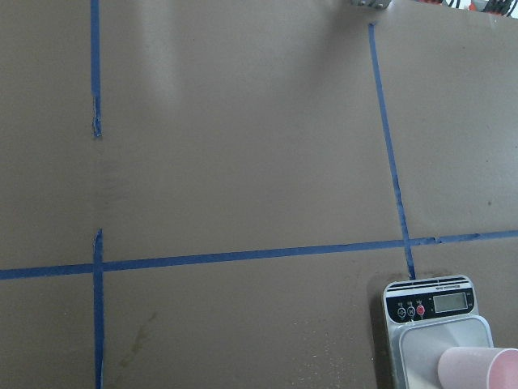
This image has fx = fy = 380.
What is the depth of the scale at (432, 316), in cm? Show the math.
Actual size ≈ 12.9 cm
Edges: (387, 339), (488, 326)
Size in pixels = √((488 − 387)² + (339 − 326)²) = 102 px
Distance = focal length × actual size / size in pixels = 380 × 12.9 / 102 = 48.1 cm
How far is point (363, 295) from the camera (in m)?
0.463
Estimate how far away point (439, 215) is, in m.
0.514
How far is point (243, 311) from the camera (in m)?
0.423
